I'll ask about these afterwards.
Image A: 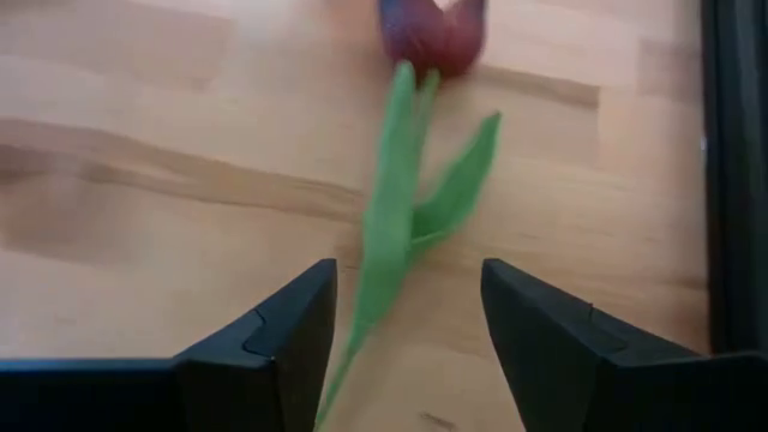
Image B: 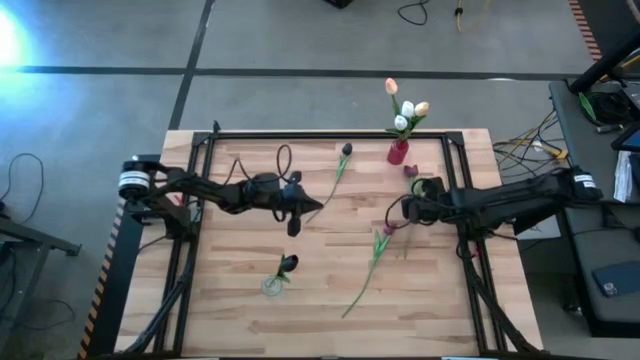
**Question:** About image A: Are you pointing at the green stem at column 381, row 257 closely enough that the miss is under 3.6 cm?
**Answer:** yes

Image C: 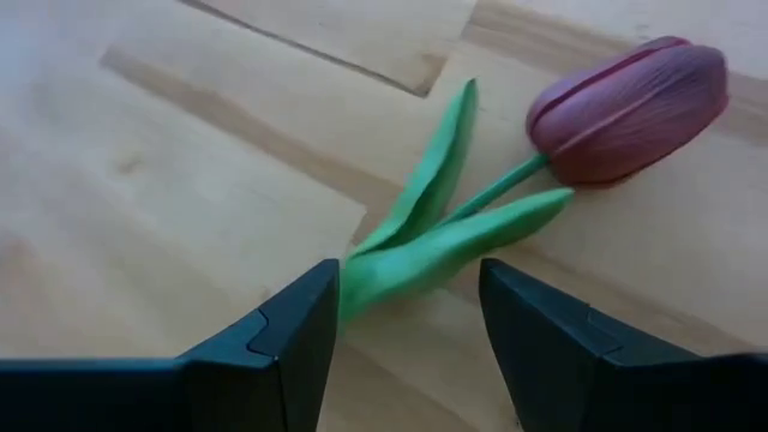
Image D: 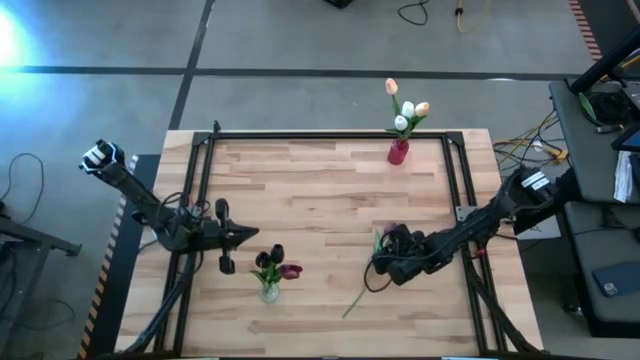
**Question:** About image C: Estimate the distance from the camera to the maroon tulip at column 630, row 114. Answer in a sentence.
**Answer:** Looking through the camera, the maroon tulip at column 630, row 114 is about 10 cm away.

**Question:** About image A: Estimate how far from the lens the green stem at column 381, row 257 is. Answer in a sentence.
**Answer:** The z-distance from the camera to the green stem at column 381, row 257 is 15 cm.

